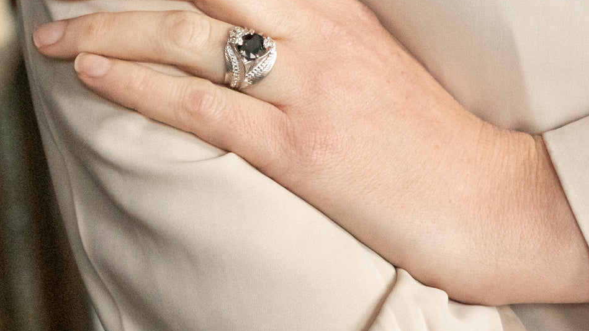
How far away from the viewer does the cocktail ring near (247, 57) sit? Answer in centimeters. The camera is 26.2 centimeters from the cocktail ring near (247, 57).
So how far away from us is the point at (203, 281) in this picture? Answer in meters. Estimated at 0.262 meters.
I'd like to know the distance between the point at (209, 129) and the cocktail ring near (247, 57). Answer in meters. My estimate is 0.027 meters.
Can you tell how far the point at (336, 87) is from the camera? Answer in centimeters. I'd say 27.6 centimeters.
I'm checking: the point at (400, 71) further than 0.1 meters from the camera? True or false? true
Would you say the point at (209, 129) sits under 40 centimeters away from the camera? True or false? true
